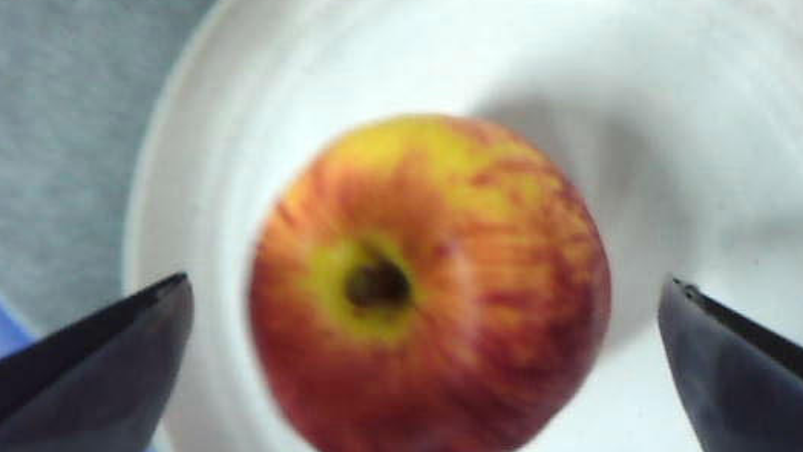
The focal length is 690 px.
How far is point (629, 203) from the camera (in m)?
0.171
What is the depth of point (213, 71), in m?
0.198
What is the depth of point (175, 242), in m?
0.204
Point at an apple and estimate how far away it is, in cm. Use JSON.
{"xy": [429, 298], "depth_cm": 11.8}
